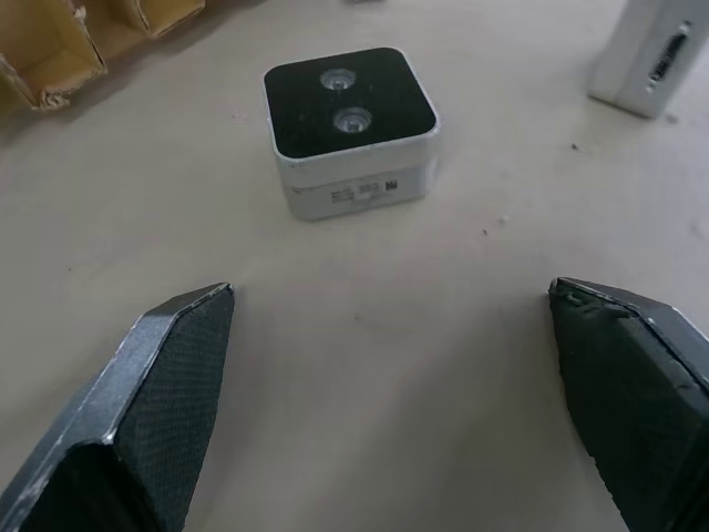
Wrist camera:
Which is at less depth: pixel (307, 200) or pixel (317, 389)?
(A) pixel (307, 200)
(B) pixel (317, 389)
(B)
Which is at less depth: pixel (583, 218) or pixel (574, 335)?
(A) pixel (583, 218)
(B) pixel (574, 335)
(B)
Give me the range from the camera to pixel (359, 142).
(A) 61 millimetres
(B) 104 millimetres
(B)
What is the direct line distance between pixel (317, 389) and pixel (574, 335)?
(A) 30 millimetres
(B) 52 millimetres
(B)
